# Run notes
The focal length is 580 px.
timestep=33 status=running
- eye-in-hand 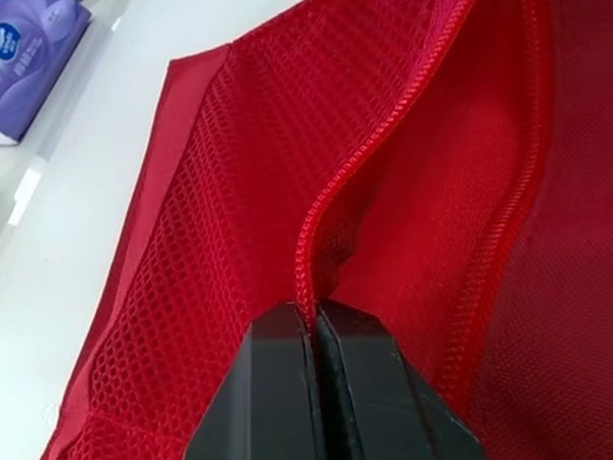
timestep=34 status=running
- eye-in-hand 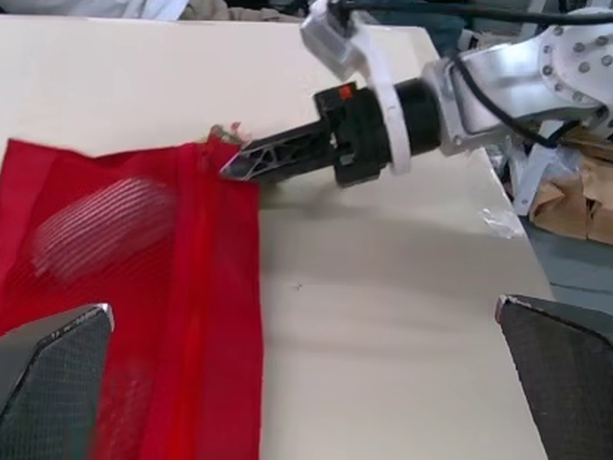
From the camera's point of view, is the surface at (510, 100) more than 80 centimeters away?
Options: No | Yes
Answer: No
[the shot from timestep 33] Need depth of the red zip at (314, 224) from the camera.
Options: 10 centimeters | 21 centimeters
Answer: 10 centimeters
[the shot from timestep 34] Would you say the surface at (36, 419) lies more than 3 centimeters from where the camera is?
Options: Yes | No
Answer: Yes
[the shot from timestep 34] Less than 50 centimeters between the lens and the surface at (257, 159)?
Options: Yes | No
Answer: Yes
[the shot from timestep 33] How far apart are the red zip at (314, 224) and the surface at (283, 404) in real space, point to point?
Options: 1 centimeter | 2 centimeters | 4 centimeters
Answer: 4 centimeters
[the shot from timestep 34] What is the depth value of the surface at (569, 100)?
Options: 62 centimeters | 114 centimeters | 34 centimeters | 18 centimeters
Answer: 34 centimeters
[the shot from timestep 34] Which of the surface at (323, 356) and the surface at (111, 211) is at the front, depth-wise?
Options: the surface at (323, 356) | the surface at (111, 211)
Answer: the surface at (323, 356)
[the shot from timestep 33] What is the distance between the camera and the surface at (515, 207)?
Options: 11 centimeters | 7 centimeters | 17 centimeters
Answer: 11 centimeters
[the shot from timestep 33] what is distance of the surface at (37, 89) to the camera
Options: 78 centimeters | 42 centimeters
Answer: 42 centimeters
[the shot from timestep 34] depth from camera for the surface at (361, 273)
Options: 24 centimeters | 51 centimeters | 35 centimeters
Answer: 35 centimeters
